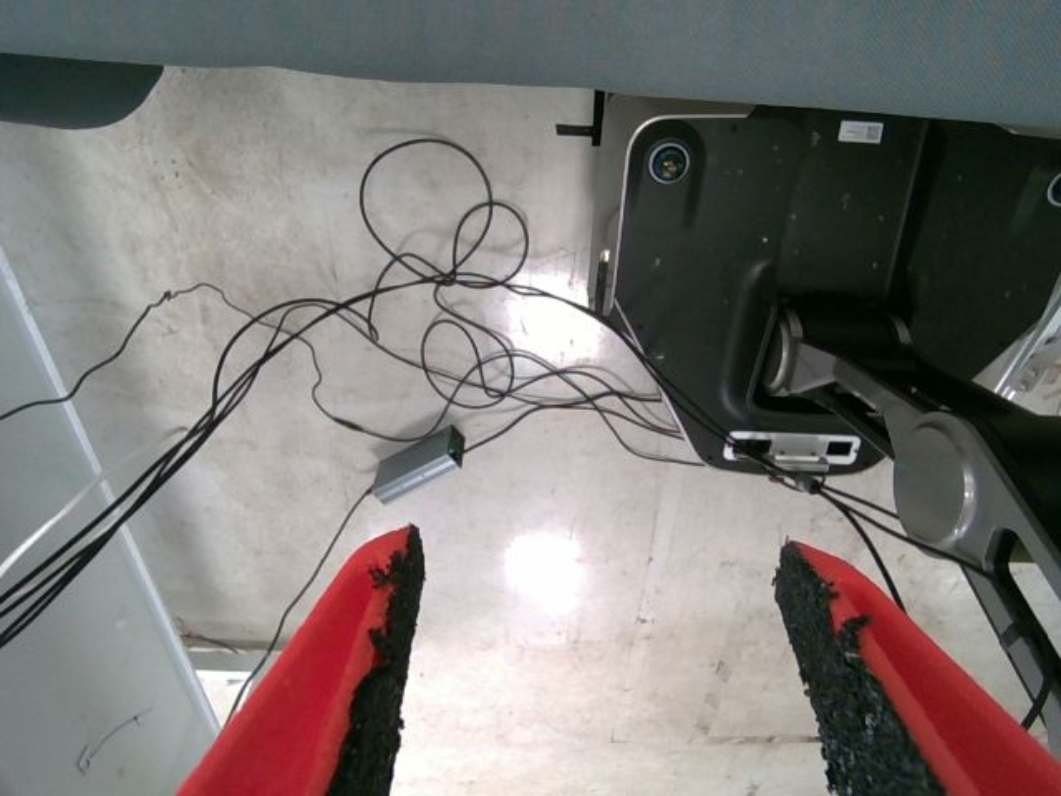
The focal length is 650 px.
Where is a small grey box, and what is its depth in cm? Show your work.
Pixel: (418, 466)
Edges: (371, 488), (463, 441)
Apparent size = sqrt((463 - 371)**2 + (488 - 441)**2) = 103 px
True size ~ 22.0 cm
Depth = focal length * true size / apparent size = 650 * 22.0 / 103 = 138.8 cm
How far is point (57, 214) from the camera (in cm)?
110.4
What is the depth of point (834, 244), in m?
0.869
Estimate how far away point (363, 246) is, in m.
1.138
